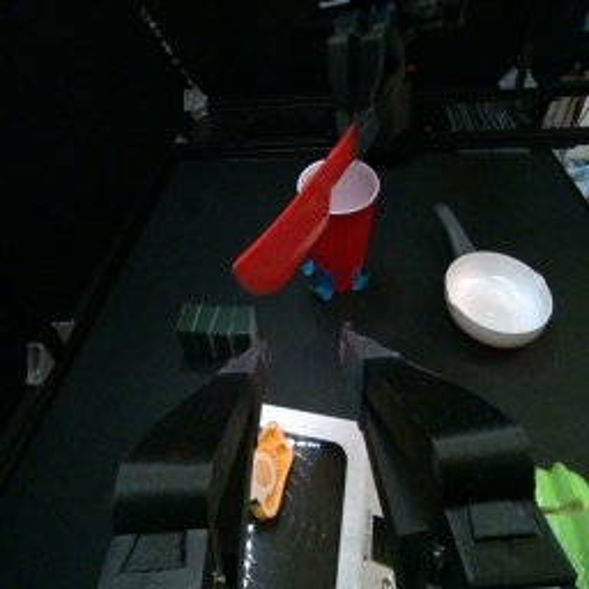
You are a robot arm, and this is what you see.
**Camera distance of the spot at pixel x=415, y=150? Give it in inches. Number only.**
24.7

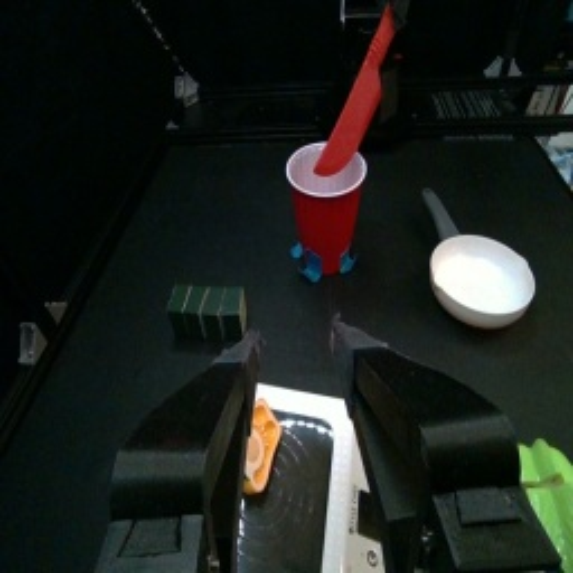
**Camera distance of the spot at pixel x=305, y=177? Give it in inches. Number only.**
17.1

